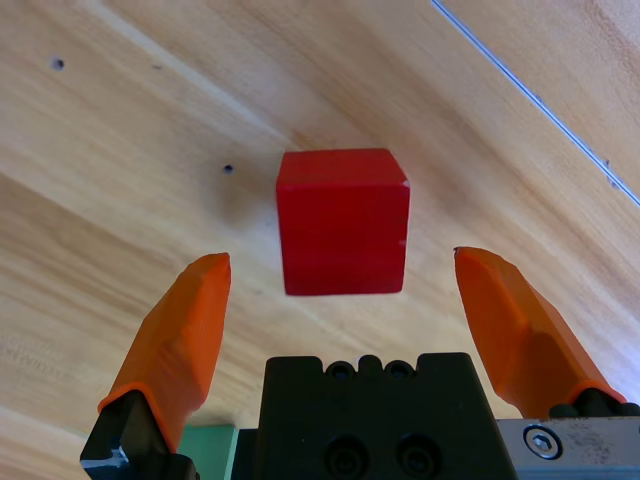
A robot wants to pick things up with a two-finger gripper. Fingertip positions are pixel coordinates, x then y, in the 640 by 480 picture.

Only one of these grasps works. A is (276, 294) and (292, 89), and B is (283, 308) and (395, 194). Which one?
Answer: A

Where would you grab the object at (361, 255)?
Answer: [[256, 208], [418, 205]]

